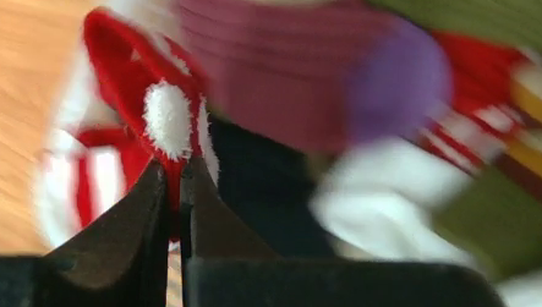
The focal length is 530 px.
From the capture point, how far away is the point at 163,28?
11.29 inches

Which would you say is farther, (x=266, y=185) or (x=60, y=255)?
(x=266, y=185)

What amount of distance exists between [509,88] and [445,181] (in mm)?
48

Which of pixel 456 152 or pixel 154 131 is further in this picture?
pixel 456 152

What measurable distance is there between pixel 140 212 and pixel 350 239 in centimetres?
16.1

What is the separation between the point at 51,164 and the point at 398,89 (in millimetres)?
186

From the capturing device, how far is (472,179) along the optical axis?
24.3cm

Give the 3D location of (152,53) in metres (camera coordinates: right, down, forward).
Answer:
(-0.033, -0.028, 0.140)

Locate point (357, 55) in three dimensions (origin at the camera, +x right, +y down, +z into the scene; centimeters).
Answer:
(3.7, -4.2, 23.0)

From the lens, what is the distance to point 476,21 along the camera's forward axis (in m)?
0.212

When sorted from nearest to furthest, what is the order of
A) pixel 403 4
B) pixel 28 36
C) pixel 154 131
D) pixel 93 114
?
pixel 154 131, pixel 403 4, pixel 93 114, pixel 28 36

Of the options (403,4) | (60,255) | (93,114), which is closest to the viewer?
(60,255)

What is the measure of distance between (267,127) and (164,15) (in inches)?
3.66

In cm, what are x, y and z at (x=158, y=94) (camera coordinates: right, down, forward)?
(-2.9, -1.5, 13.3)

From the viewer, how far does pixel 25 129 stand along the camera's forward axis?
42.4cm

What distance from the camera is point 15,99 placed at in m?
0.428

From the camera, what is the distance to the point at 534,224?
22.5 centimetres

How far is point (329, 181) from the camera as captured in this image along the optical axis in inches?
10.11

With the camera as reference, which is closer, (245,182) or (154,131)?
(154,131)

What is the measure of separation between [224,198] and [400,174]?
0.261 ft

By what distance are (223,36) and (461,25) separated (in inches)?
3.82

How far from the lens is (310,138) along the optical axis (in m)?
0.253

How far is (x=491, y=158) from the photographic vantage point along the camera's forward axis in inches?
9.72
